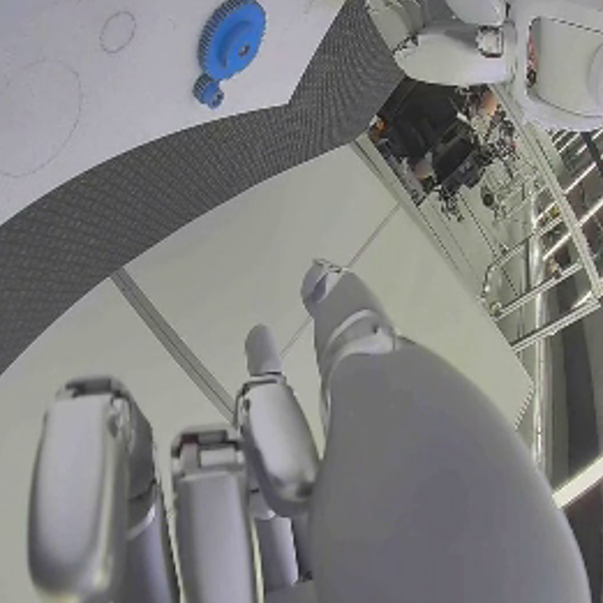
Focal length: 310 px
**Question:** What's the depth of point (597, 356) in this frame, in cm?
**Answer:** Approximately 165.8 centimetres

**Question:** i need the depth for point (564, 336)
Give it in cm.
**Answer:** Approximately 208.1 centimetres

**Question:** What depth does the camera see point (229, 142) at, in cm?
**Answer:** Approximately 35.6 centimetres

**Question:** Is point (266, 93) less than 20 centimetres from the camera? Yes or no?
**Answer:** No

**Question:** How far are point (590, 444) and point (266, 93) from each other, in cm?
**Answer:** Approximately 245.4 centimetres

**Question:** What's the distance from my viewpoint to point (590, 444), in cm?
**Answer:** Approximately 141.4 centimetres

